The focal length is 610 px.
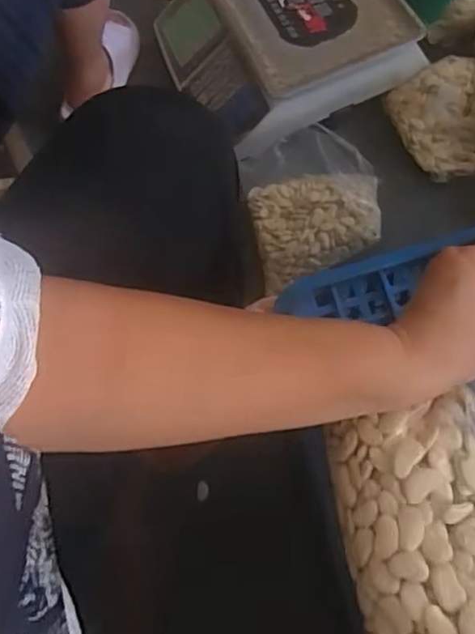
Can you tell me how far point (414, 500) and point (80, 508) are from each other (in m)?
0.496

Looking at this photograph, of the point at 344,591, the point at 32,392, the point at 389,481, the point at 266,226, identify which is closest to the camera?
the point at 32,392

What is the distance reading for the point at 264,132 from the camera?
822 mm

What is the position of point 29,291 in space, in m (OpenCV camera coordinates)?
(-0.103, -0.016, 0.327)

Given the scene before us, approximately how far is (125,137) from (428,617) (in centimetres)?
33.7

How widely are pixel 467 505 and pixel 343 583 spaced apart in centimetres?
40.0

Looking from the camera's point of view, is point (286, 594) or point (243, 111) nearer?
point (286, 594)

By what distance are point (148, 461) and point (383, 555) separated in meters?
0.452

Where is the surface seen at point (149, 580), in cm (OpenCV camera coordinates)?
(-8.9, 27.7, 75.1)

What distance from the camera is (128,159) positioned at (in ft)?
1.379

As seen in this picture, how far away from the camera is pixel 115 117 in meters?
0.412

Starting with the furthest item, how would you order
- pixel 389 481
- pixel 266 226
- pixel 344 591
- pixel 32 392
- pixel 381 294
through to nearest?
pixel 266 226 → pixel 344 591 → pixel 381 294 → pixel 389 481 → pixel 32 392

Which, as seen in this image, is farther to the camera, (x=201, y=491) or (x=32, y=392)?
(x=201, y=491)

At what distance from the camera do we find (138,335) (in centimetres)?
33.6

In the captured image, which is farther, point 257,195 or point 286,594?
point 257,195

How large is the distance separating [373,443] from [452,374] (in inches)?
2.63

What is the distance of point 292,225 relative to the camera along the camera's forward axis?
78.1 centimetres

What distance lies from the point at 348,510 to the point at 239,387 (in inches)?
4.34

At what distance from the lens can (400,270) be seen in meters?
0.482

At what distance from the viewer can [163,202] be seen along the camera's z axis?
43.0 cm

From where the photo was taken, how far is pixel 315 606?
28.26 inches

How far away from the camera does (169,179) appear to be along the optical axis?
0.425m

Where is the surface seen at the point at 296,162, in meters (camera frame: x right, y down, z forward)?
(0.076, -0.200, 0.766)
